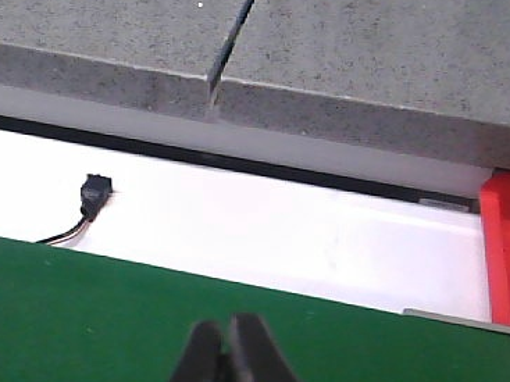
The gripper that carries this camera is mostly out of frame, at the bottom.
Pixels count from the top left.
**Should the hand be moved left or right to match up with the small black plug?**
left

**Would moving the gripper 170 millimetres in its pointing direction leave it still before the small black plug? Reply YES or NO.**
YES

